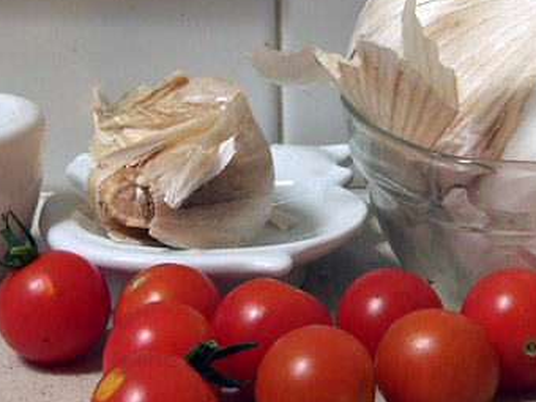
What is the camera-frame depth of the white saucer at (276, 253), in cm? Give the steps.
Edges: (35, 226), (370, 211)
Physical size parallel to the image plane ~ 8.4 cm
Size in pixels = sqrt((370 - 35)**2 + (226 - 211)**2) = 335 px
Focal length ~ 1220 px
Depth = focal length * physical size / size in pixels = 1220 * 8.4 / 335 = 30.6 cm
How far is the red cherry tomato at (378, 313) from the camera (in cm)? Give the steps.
Edges: (345, 331), (421, 277)
Physical size parallel to the image plane ~ 2.0 cm
Size in pixels = sqrt((421 - 345)**2 + (331 - 277)**2) = 93 px
Depth = focal length * physical size / size in pixels = 1220 * 2.0 / 93 = 26.2 cm
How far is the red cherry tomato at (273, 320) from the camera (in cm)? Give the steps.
Edges: (215, 368), (315, 297)
Physical size parallel to the image plane ~ 2.5 cm
Size in pixels = sqrt((315 - 215)**2 + (368 - 297)**2) = 123 px
Depth = focal length * physical size / size in pixels = 1220 * 2.5 / 123 = 24.8 cm
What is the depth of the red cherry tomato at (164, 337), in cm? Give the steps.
Edges: (104, 345), (210, 326)
Physical size parallel to the image plane ~ 2.2 cm
Size in pixels = sqrt((210 - 104)**2 + (345 - 326)**2) = 108 px
Depth = focal length * physical size / size in pixels = 1220 * 2.2 / 108 = 24.9 cm
